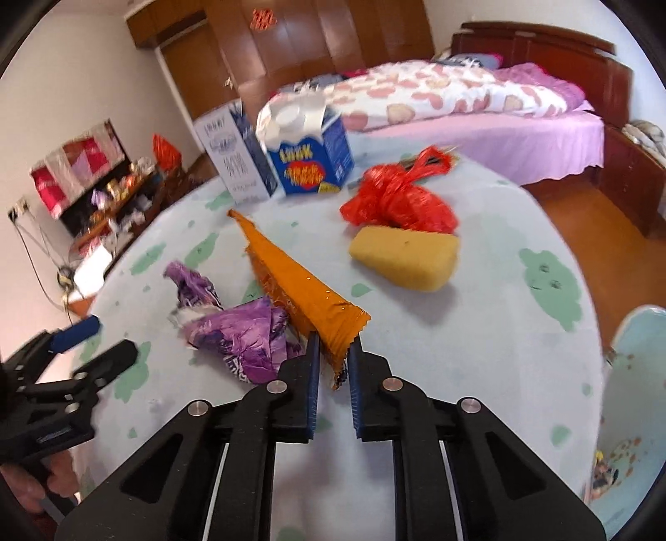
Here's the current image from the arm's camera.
Input: Seen from the camera, does reaching the orange wrapper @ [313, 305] from its left put the hand between the yellow sponge and the orange wrapper?
Options: yes | no
Output: no
Input: After rotating the frame by 180°, which direction from the orange wrapper, right or left, would you look to find the yellow sponge?
Options: left | right
Output: left
